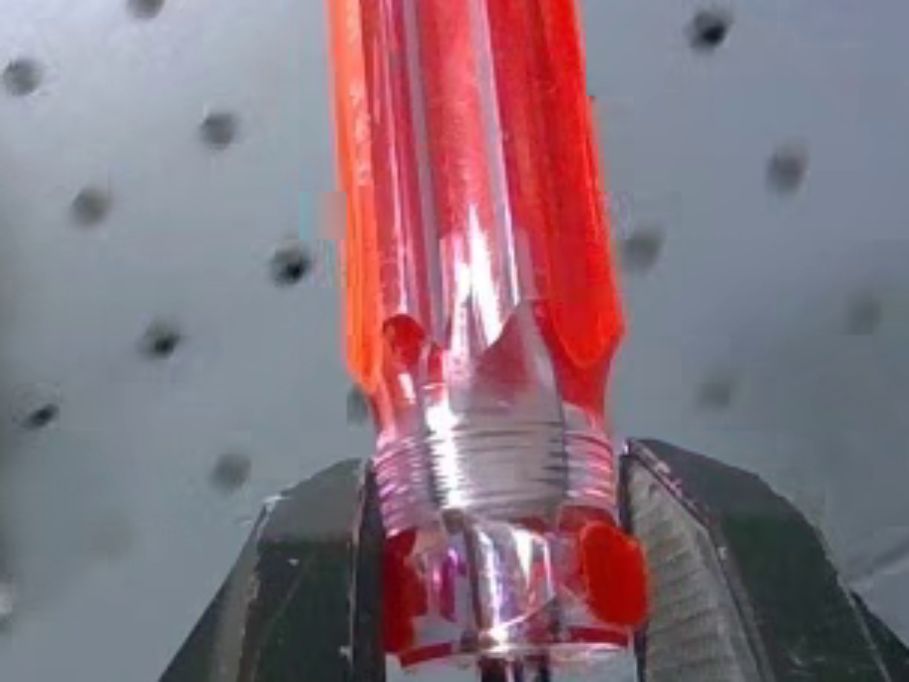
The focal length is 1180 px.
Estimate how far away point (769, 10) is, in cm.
19.1
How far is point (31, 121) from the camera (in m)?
0.206
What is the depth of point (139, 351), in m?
0.208
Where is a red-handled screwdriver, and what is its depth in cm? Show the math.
Position in the image: (470, 112)
Opposite edges: (378, 425), (601, 404)
Apparent size = √((601 - 378)² + (425 - 404)²) = 224 px
True size ≈ 1.9 cm
Depth = focal length · true size / apparent size = 1180 · 1.9 / 224 = 10.0 cm
